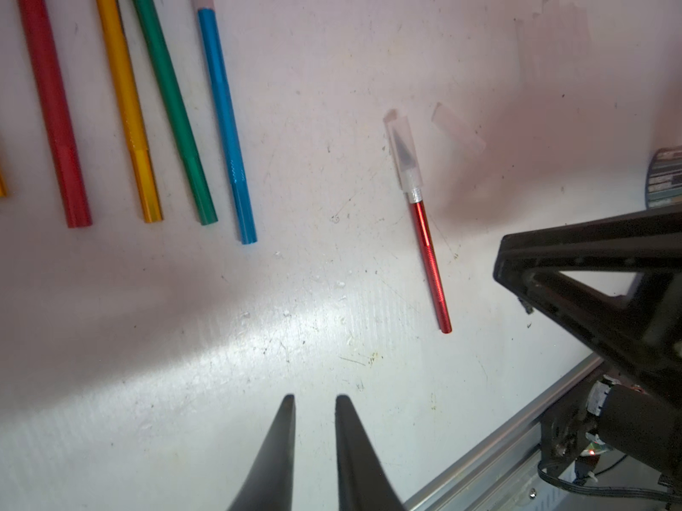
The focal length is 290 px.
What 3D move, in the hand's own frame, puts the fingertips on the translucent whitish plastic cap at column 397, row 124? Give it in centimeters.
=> right 4.7; up 7.5; forward 11.4
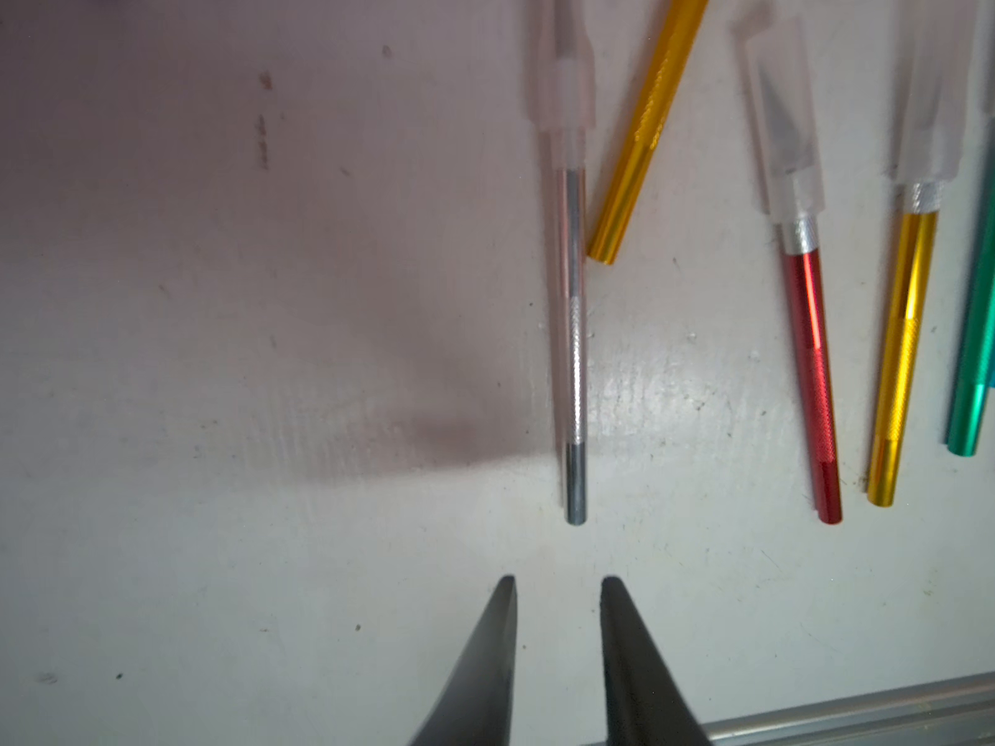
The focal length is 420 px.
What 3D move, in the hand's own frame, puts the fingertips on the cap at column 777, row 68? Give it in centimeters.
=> right 5.2; up 10.3; forward 5.6
